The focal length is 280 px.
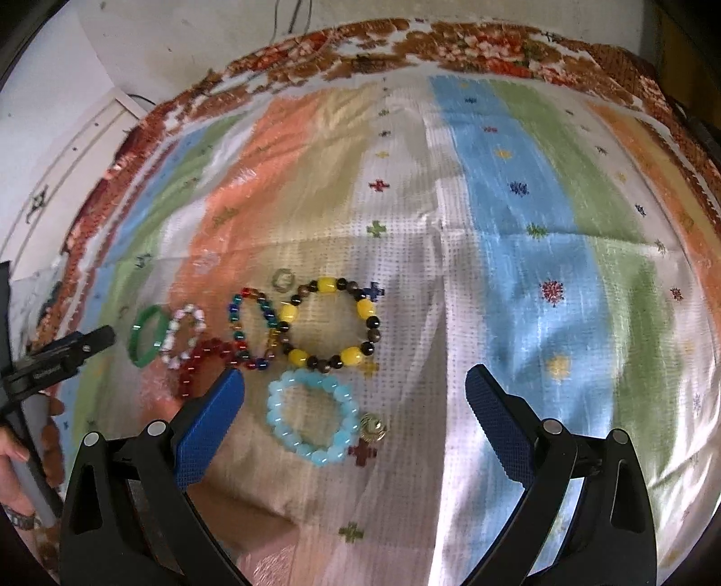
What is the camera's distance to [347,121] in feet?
1.122

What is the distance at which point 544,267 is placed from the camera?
18.4 centimetres

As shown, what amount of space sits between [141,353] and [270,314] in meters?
0.172

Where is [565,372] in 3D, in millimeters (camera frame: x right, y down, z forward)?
(144, 54, 149)

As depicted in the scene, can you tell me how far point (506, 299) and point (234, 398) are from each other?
0.181 meters

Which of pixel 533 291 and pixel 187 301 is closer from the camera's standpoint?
pixel 533 291

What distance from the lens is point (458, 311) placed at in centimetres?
18.5

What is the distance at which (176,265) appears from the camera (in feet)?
0.912

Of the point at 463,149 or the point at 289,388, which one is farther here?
the point at 463,149

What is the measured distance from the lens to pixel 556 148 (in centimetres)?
24.8

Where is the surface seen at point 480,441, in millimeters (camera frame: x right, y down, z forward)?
(75, 91, 144)

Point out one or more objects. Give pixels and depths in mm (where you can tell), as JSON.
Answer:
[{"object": "red bead bracelet", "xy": [205, 361]}, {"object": "multicolour bead bracelet", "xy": [253, 331]}, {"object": "green bangle", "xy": [145, 336]}, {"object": "pearl bracelet", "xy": [183, 336]}, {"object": "small ring", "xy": [283, 280]}, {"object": "gold charm", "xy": [374, 426], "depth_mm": 163}]

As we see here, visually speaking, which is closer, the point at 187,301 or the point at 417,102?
the point at 187,301

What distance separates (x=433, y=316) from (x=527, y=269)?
0.281 feet

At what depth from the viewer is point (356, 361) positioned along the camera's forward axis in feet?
0.601

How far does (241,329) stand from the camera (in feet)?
0.710

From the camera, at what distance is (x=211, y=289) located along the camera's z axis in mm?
247

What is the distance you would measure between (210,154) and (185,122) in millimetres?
374
